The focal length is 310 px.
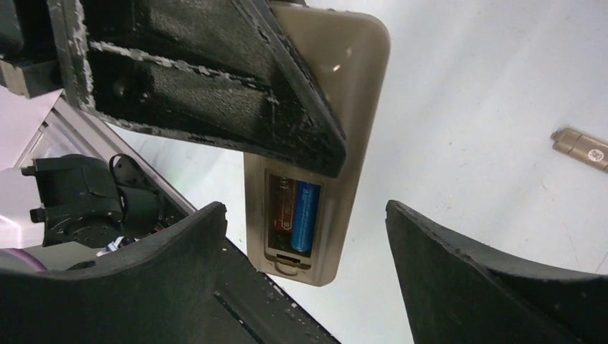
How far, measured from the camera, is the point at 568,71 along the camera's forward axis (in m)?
0.29

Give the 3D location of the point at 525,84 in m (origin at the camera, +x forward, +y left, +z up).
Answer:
(0.305, -0.219, 0.088)

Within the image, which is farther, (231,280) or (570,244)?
(231,280)

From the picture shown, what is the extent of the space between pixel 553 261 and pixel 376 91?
11.14 inches

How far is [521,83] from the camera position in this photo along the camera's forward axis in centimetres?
30.7

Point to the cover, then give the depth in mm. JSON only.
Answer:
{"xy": [582, 150], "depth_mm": 279}

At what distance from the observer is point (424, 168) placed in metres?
0.32

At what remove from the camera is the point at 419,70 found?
1.123 ft

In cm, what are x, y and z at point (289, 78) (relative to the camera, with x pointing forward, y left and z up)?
(8.9, 0.5, 2.7)

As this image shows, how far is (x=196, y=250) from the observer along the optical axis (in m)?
0.11

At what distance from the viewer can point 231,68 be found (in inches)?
3.59

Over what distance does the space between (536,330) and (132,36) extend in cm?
12.1

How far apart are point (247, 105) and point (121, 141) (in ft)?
1.51

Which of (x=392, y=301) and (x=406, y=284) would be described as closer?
(x=406, y=284)

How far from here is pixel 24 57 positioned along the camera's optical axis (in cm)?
8.4

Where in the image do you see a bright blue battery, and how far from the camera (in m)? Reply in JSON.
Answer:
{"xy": [307, 216], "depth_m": 0.130}

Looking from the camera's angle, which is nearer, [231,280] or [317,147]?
[317,147]

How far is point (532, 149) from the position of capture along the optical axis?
11.56 inches

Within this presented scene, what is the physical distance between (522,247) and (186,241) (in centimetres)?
30.3
